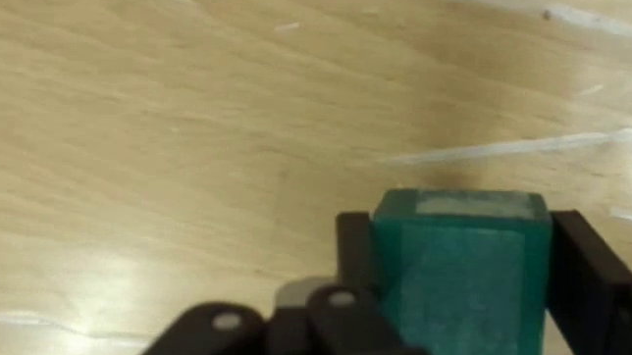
nearest to cam (the green block at column 460, row 289|the spot at column 119, row 54) ... The green block at column 460, row 289.
the green block at column 460, row 289–the spot at column 39, row 125 distance ... 117 mm.
more remote of the spot at column 462, row 337 and the spot at column 403, row 188 ... The spot at column 403, row 188.
farthest of the spot at column 499, row 199 and the spot at column 39, row 125 ... The spot at column 39, row 125.
depth to the spot at column 70, row 56 ... 186 mm.
lens-to-spot at column 560, row 93 distance ... 180 mm.
distance from the spot at column 499, row 199 to the spot at column 560, row 93 ... 37 mm.
